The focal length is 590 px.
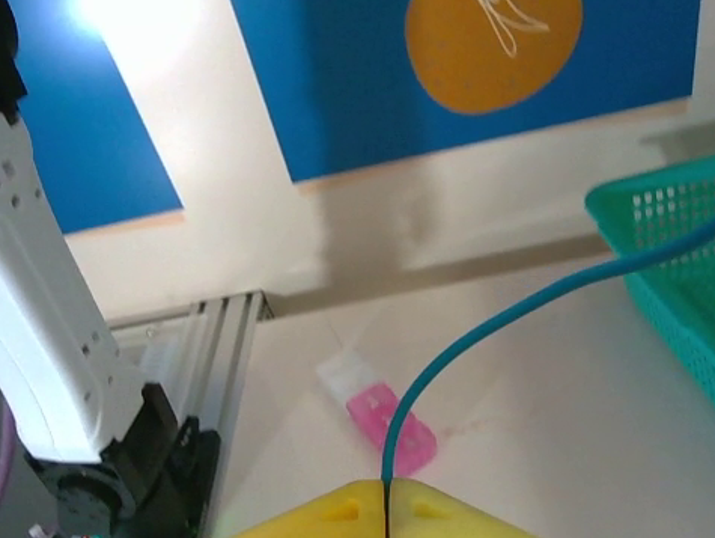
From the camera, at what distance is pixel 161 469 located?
405mm

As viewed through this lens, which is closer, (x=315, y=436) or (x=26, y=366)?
(x=26, y=366)

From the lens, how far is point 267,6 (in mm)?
540

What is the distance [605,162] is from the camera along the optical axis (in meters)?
0.62

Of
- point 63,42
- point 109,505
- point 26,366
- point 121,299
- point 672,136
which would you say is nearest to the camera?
point 26,366

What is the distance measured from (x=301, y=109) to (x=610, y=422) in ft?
1.31

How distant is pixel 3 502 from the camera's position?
1.775ft

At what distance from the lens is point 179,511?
42.9 centimetres

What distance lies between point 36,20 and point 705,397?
0.65 m

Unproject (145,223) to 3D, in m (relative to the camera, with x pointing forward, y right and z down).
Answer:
(0.664, -0.234, -0.049)

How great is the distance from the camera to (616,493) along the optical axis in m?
0.40

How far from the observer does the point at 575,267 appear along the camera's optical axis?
615mm

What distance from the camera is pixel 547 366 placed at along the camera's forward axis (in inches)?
20.07

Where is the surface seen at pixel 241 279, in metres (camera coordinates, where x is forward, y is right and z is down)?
(0.709, -0.137, 0.013)

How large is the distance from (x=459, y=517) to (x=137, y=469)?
35.2cm

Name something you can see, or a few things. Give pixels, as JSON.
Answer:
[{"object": "thin teal-blue cable", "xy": [532, 305]}]

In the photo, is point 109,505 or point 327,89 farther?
point 327,89

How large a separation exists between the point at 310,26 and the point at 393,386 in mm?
335
